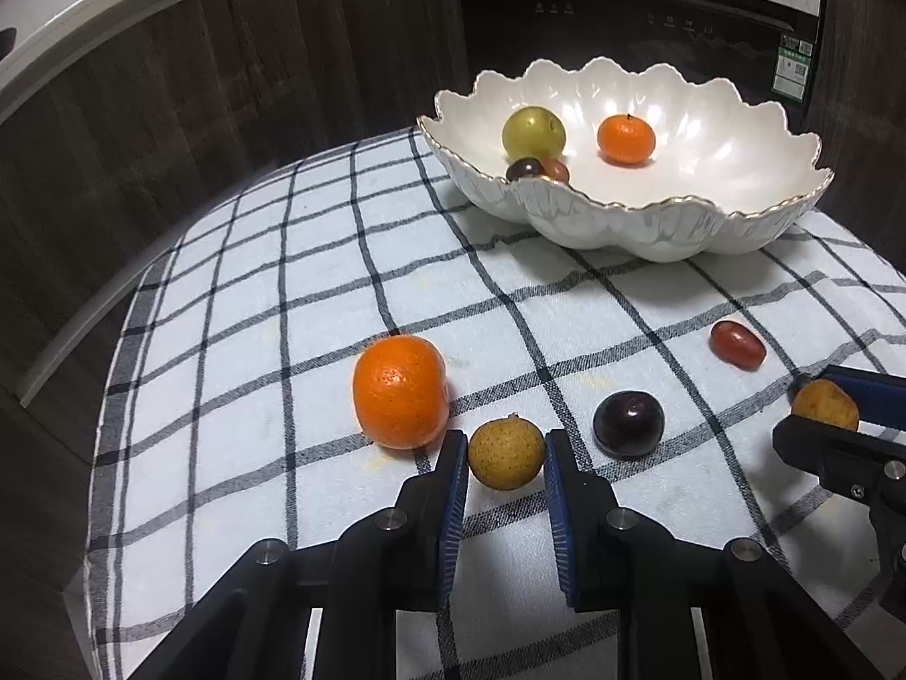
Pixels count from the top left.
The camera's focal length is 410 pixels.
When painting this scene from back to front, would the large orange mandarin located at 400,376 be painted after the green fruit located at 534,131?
Yes.
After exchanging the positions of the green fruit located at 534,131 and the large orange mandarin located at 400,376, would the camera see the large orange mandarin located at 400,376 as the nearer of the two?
No.
